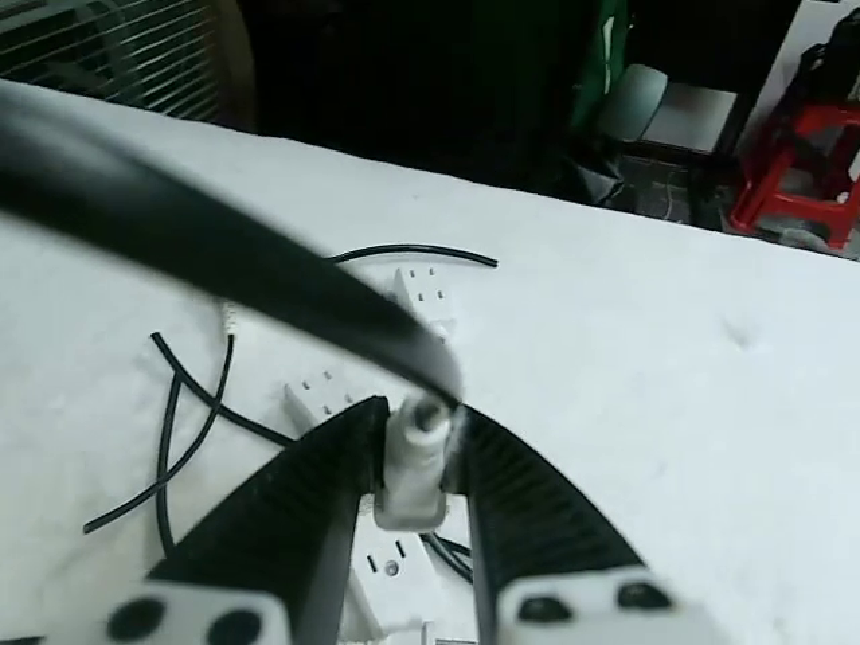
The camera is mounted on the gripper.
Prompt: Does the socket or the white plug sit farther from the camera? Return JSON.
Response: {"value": "socket"}

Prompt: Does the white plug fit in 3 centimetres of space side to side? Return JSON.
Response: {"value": true}

